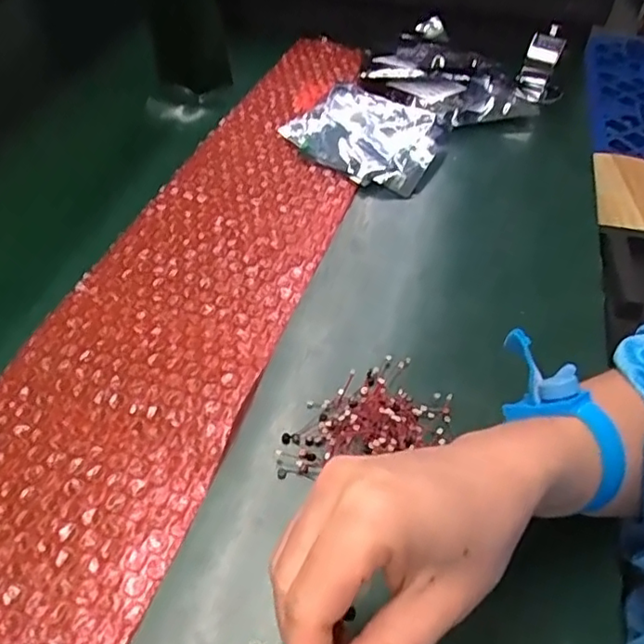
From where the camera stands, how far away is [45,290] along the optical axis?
57.8 centimetres

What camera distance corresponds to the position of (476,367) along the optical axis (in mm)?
351

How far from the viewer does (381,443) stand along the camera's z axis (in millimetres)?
306

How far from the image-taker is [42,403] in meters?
0.324

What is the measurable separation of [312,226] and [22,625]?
29.5cm

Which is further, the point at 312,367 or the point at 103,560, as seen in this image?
the point at 312,367

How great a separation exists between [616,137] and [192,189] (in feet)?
5.785

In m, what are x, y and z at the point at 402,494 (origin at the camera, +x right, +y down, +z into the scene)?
(0.023, 0.049, 0.169)

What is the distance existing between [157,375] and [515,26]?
0.557 m

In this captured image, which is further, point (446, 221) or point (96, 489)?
point (446, 221)

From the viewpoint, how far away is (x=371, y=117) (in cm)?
50.8

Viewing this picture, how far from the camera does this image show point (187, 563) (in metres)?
0.273

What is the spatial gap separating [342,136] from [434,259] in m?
0.148

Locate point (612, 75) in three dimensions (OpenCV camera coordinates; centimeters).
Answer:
(97.4, -82.5, 198.2)

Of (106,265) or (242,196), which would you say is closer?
(106,265)

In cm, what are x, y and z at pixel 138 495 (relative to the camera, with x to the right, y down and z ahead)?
(-9.0, 8.6, 29.1)

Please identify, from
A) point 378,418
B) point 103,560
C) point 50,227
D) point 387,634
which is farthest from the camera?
point 50,227

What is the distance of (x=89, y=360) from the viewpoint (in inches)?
13.37

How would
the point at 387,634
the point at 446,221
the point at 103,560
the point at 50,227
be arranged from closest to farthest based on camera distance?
the point at 387,634 → the point at 103,560 → the point at 446,221 → the point at 50,227

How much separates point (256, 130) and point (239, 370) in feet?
0.878

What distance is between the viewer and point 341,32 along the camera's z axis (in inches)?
24.90

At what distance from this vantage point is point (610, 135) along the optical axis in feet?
5.947

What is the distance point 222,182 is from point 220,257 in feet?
0.282
